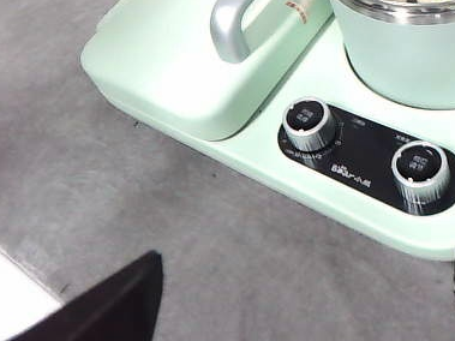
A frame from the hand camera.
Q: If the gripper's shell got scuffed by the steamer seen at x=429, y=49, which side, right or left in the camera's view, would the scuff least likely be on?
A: left
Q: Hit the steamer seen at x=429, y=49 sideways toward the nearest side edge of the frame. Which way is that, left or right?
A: right
